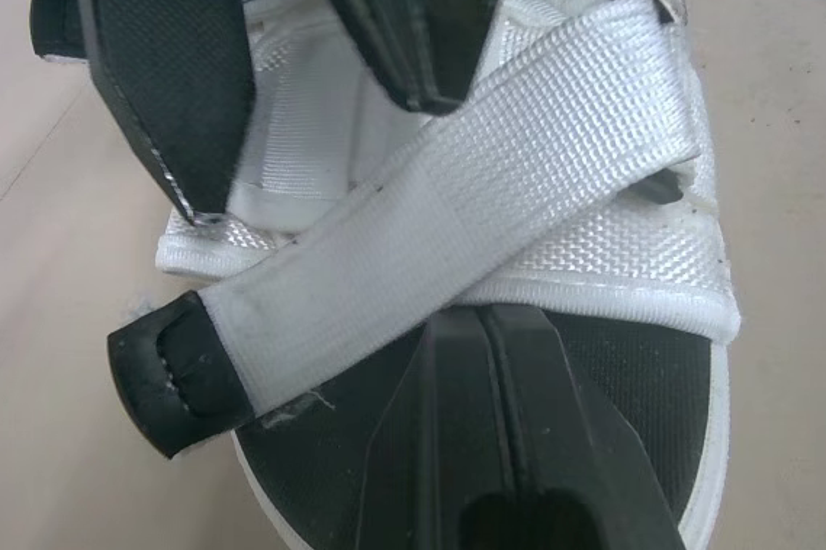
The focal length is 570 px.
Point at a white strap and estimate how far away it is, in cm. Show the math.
Position in the image: (585, 113)
Opposite edges: (221, 340), (675, 61)
Size in the image = sqrt((675 - 221)**2 + (340 - 61)**2) = 533 px
Real size ~ 8.2 cm
Distance from the camera = focal length * real size / size in the image = 570 * 8.2 / 533 = 8.8 cm
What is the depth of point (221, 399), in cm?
8.8
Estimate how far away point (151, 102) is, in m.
0.091
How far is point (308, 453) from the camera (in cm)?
9.5
